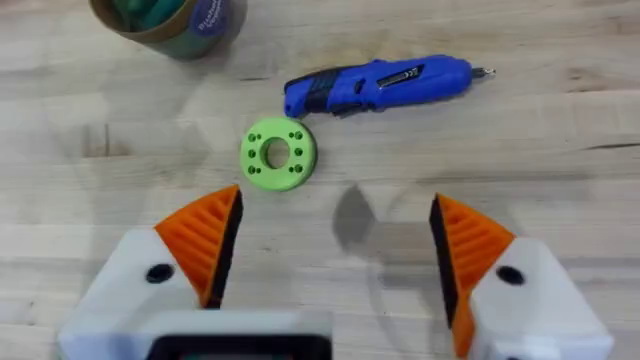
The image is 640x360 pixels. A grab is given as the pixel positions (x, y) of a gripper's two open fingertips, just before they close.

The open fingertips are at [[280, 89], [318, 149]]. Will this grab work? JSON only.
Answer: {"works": false, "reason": "off_balance"}

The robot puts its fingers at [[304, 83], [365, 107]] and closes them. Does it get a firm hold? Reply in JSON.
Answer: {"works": false, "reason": "too_narrow"}

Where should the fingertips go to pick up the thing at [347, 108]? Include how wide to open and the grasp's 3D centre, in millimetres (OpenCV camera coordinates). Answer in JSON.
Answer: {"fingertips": [[319, 67], [350, 124]], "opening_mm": 79, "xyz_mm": [12, -93, 426]}

